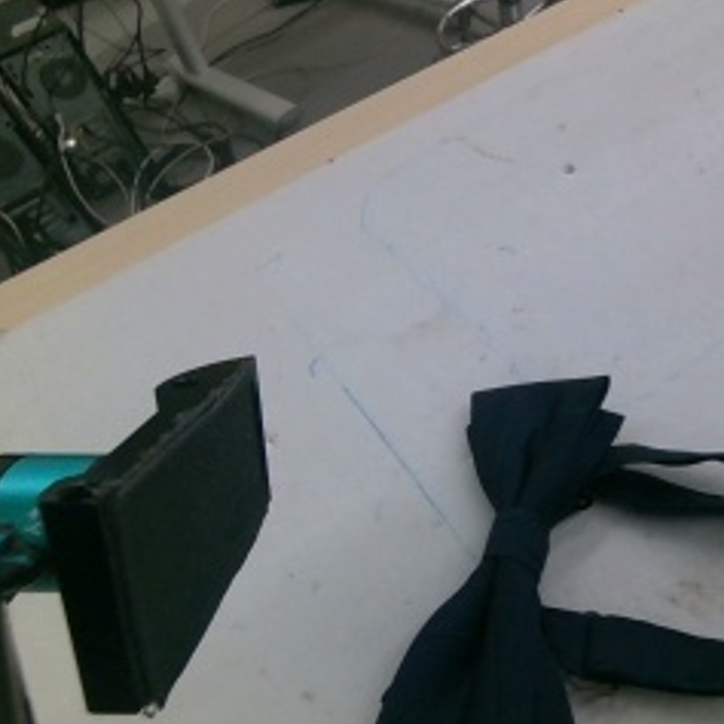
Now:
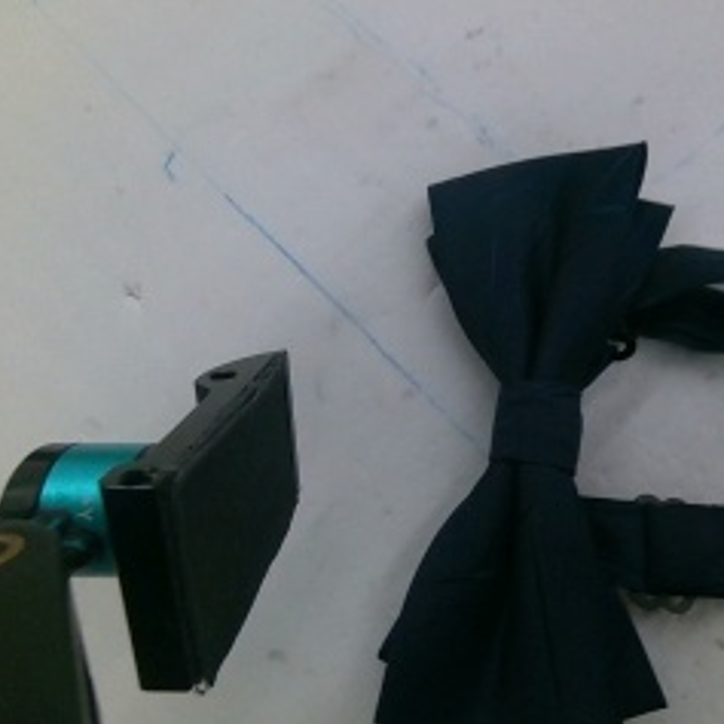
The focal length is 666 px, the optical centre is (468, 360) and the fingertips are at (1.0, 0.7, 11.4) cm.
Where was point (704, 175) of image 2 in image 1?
[656, 405]
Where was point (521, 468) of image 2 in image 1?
[501, 562]
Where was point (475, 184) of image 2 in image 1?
[501, 392]
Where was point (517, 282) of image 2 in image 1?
[516, 451]
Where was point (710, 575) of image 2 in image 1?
[631, 668]
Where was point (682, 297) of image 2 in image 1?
[628, 476]
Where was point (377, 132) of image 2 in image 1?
[447, 361]
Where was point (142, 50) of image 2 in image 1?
[313, 300]
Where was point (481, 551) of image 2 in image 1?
[463, 617]
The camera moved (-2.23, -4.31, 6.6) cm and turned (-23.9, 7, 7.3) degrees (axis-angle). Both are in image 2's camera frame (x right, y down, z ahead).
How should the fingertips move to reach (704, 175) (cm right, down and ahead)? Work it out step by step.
Match in image 1: (656, 405)
Lens distortion: small
Corrected for the turn = (656, 405) rotated by (23.9, -7, -7.3) degrees = (565, 99)
Parallax in x = 565 - 704 = -139 px
Pixels from centre = 565 - 468 = 97 px
Depth = (focal length * move right - pixels from centre * move ahead) / parallax = (666 * (-2.23) - 97 * 6.6) / (-139) = (-1485.18 - 640.2) / (-139) = -2125.38 / (-139) = 15.3 cm
Right of the camera = (x - centre x) * depth / focal length = (704 - 468) * 15.3 / 666 = 5.4 cm
Down from the camera = (y - centre y) * depth / focal length = (175 - 360) * 15.3 / 666 = -4.2 cm
Offset = (right, down, depth) - fingertips = (5.4, -4.2, 15.3) - (1.0, 0.7, 11.4) = (4.4, -4.9, 3.9) cm
Between the fingers? no
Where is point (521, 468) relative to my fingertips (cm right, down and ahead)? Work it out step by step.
Match in image 1: (501, 562)
Lens distortion: small
Corrected for the turn = (501, 562) rotated by (23.9, -7, -7.3) degrees = (426, 278)
Parallax in y = 278 - 468 = -190 px
Pixels from centre = 278 - 360 = -82 px
Depth = (focal length * move down - pixels from centre * move ahead) / parallax = (666 * (-4.31) - (-82) * 6.6) / (-190) = (-2870.46 - (-541.2)) / (-190) = -2329.26 / (-190) = 12.3 cm
Right of the camera = (x - centre x) * depth / focal length = (521 - 468) * 12.3 / 666 = 1.0 cm
Down from the camera = (y - centre y) * depth / focal length = (468 - 360) * 12.3 / 666 = 2.0 cm
Offset = (right, down, depth) - fingertips = (1.0, 2.0, 12.3) - (1.0, 0.7, 11.4) = (0.0, 1.3, 0.9) cm
Between the fingers? maybe
